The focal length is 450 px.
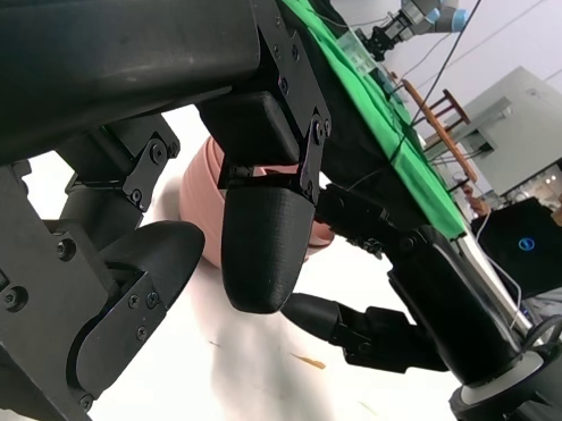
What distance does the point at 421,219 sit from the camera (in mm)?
1200

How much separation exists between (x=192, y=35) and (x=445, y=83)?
8.119ft

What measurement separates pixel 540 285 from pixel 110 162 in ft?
5.741

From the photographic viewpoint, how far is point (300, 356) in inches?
14.52

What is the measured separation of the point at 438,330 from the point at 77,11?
248mm

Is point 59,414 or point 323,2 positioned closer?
point 59,414

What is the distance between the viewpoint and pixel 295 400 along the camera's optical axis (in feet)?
1.087

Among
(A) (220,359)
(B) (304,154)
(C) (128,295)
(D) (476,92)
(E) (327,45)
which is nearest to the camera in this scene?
(C) (128,295)

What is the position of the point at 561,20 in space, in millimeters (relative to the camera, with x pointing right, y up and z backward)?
(1363, 924, -2165)

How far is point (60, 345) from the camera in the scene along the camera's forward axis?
0.084m

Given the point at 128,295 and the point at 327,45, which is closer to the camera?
the point at 128,295

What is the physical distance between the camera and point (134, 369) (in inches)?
9.13

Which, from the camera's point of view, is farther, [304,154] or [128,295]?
[304,154]

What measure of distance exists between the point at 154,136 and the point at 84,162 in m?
0.025

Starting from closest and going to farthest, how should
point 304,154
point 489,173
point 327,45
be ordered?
point 304,154, point 327,45, point 489,173

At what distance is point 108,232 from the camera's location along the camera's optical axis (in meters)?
0.133

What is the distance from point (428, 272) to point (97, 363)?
0.194 meters

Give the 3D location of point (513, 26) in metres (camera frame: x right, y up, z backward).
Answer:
(1.136, 0.900, -2.172)

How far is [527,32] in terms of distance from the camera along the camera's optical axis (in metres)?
2.190

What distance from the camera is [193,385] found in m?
0.259

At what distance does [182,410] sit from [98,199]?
154 millimetres

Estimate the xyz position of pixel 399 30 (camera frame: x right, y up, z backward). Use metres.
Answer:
(0.370, 0.567, -1.393)

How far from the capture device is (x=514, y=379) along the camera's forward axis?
241 mm
